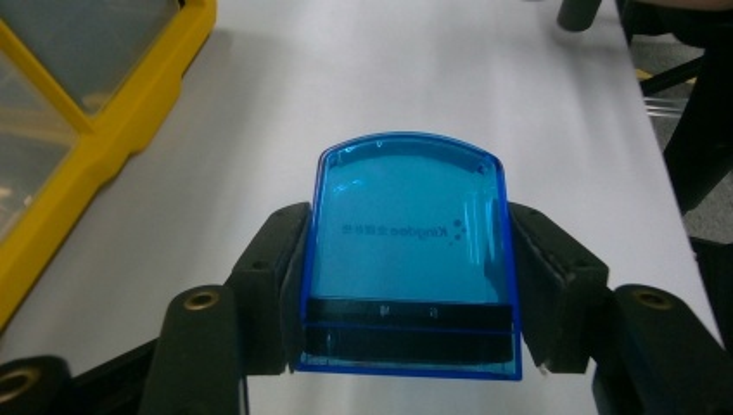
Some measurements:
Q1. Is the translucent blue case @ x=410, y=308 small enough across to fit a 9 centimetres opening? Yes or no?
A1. yes

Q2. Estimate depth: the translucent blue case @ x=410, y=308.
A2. roughly 7.6 centimetres

